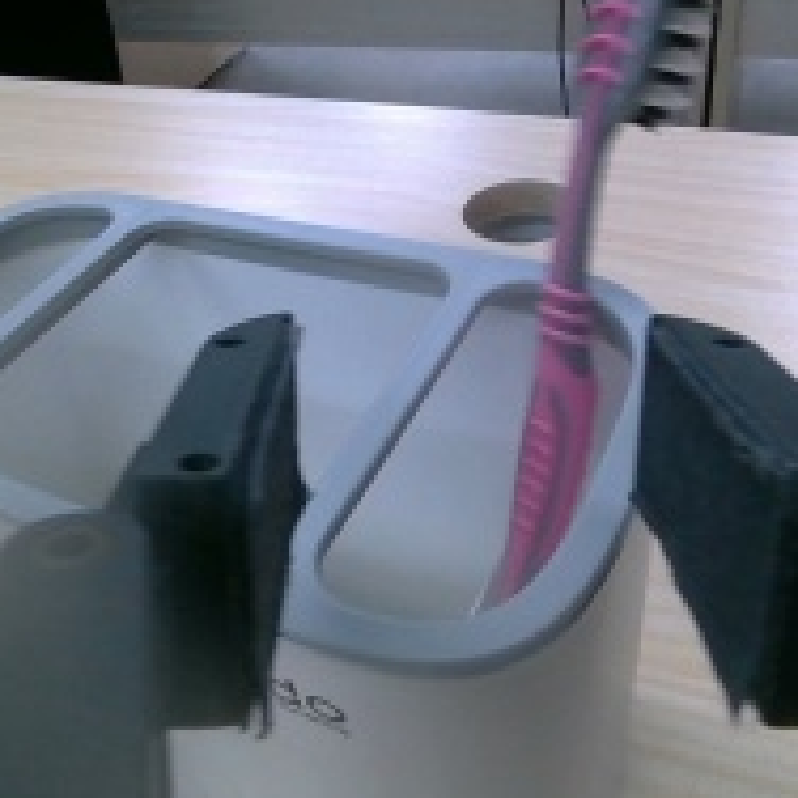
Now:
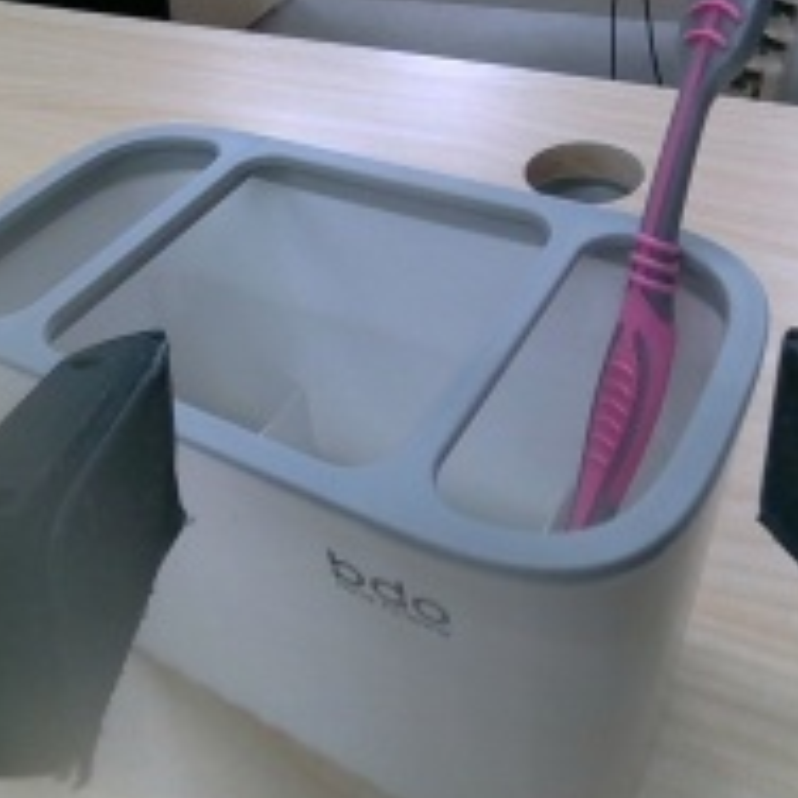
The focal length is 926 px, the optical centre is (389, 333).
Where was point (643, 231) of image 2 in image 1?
[549, 280]
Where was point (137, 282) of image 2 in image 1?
[27, 361]
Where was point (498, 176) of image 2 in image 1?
[430, 221]
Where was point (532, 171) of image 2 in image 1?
[470, 213]
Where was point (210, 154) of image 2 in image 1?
[104, 222]
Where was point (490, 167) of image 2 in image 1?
[426, 212]
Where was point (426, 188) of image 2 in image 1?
[326, 244]
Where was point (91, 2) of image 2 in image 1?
[40, 67]
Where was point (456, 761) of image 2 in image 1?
out of view
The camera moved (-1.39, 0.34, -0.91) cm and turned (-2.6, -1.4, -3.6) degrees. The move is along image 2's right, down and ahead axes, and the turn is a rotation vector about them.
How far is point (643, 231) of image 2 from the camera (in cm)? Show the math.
Match in image 1: (549, 280)
Lens distortion: small
Without the rotation = (549, 280) rotated by (2.6, 1.4, 3.6) degrees = (577, 248)
Shift in x = 577 − 643 = -66 px
Pixels from centre = 577 − 389 = 188 px
Depth = (focal length × move right − pixels from centre × move ahead) / shift = (926 × (-1.39) − 188 × (-0.91)) / (-66) = (-1287.14 − (-171.08)) / (-66) = -1116.06 / (-66) = 16.9 cm
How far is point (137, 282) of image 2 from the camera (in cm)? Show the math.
Match in image 1: (27, 361)
Lens distortion: small
Without the rotation = (27, 361) rotated by (2.6, 1.4, 3.6) degrees = (53, 297)
Shift in x = 53 − 137 = -84 px
Pixels from centre = 53 − 389 = -336 px
Depth = (focal length × move right − pixels from centre × move ahead) / shift = (926 × (-1.39) − (-336) × (-0.91)) / (-84) = (-1287.14 − 305.76) / (-84) = -1592.9 / (-84) = 19.0 cm
